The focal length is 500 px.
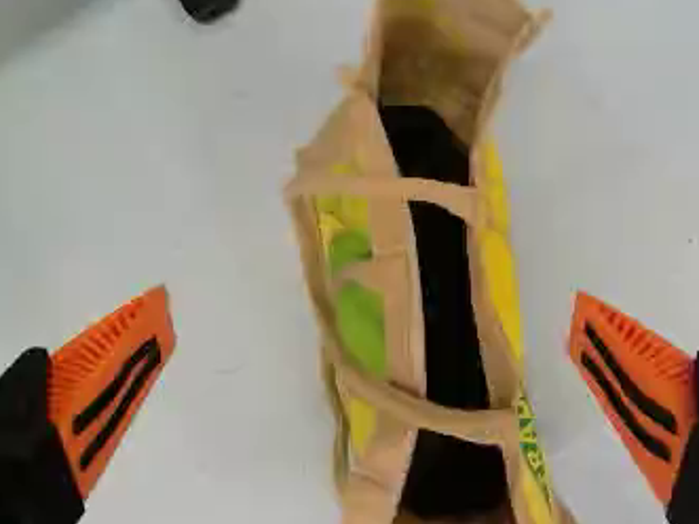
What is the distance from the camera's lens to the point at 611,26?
565 mm

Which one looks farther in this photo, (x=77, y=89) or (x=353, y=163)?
(x=77, y=89)

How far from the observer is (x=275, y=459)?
2.164 ft

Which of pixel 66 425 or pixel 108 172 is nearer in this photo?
pixel 66 425

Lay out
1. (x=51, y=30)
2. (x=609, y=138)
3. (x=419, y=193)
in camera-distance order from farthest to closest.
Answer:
(x=51, y=30) → (x=609, y=138) → (x=419, y=193)

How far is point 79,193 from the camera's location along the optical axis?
66.4 cm

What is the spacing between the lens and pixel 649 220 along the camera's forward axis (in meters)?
0.581

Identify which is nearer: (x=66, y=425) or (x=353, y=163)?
(x=66, y=425)

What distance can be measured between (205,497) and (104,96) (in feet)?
1.726

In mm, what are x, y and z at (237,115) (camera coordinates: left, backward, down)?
(142, -629, -187)

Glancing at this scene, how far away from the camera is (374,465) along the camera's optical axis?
337 millimetres

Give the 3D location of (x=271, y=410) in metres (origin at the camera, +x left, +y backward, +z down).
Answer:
(0.095, -0.655, 0.180)

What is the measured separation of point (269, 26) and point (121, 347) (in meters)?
0.566

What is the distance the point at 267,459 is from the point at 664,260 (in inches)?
21.08

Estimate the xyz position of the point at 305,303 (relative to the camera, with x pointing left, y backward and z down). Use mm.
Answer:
(54, -639, 49)

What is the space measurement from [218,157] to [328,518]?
1.522 ft

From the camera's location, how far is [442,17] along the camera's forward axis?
35.7 centimetres

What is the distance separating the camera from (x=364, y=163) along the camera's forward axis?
30.9cm

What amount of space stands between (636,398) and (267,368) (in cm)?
55.0

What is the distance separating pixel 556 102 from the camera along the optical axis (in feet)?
1.908

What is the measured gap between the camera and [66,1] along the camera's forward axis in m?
0.645

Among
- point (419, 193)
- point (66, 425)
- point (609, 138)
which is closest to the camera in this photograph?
point (66, 425)

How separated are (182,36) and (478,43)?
428 mm
